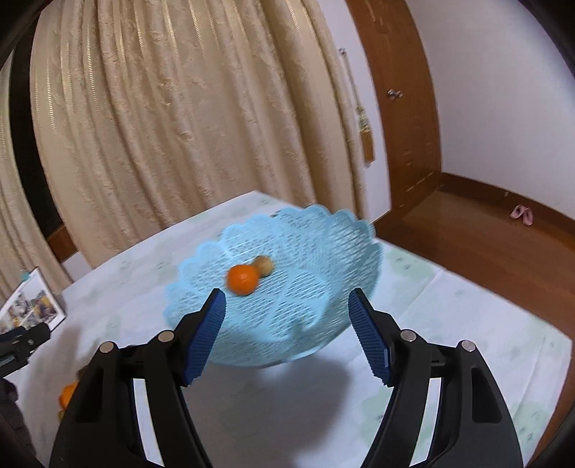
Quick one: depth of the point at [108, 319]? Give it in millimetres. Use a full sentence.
Relative to the camera, the point at [108, 319] sits at a depth of 268 mm.
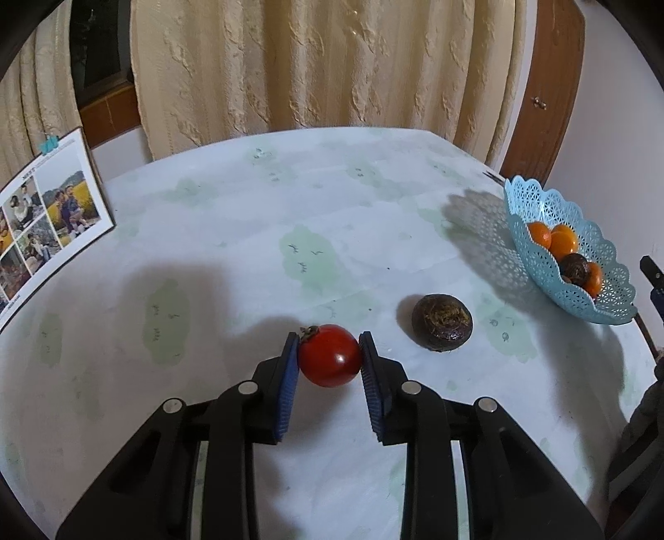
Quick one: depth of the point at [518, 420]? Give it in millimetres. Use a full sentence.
Relative to the camera, the point at [518, 420] sits at a depth of 115 mm.
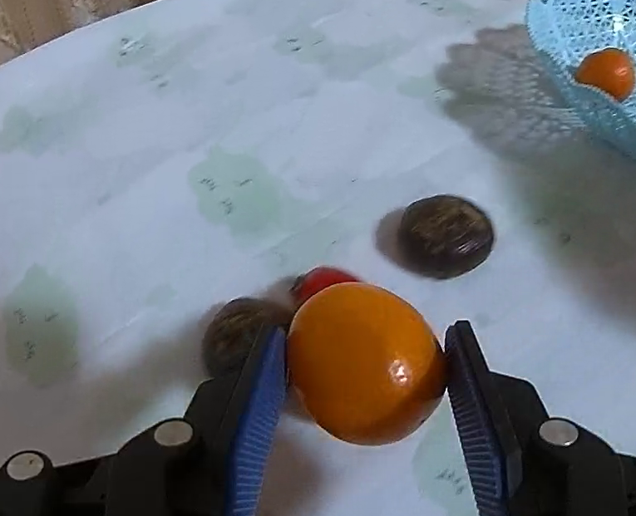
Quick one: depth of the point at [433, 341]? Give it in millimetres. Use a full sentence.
Relative to the camera, the point at [433, 341] sits at a depth of 121 mm.
